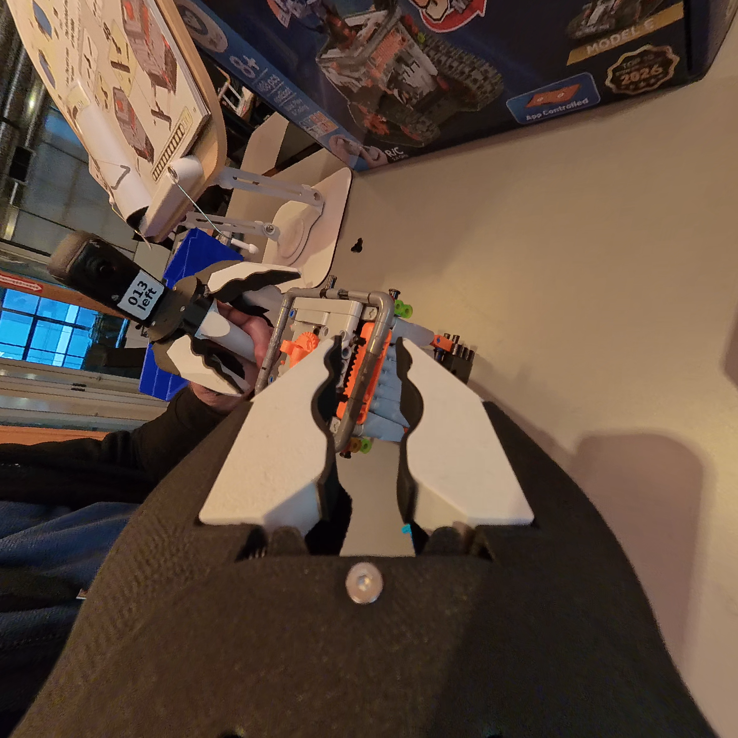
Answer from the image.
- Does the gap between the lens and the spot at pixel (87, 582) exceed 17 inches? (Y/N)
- N
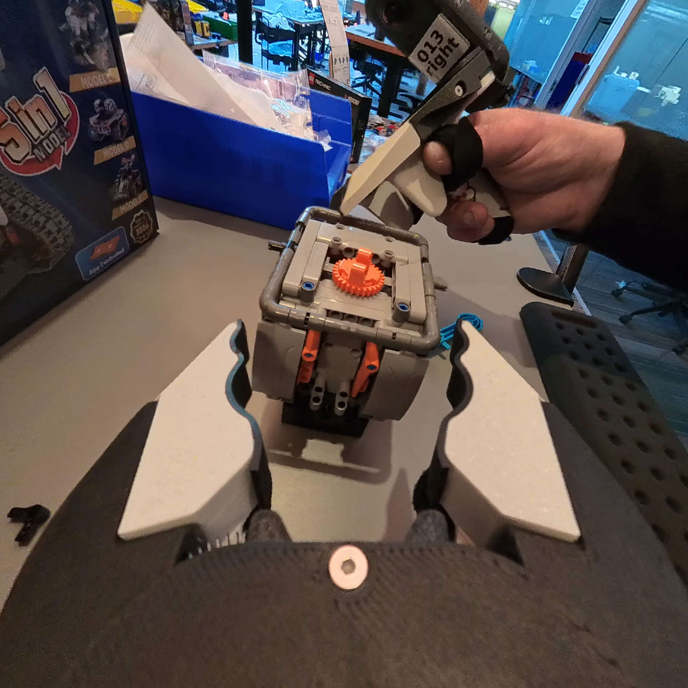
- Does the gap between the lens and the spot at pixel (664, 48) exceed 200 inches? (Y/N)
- N
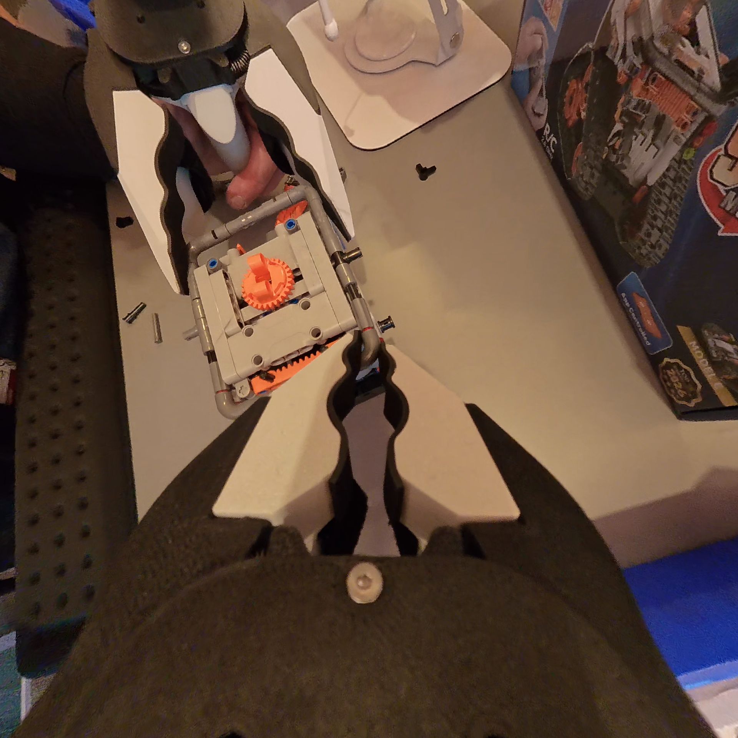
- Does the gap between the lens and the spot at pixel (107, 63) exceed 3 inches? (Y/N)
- Y
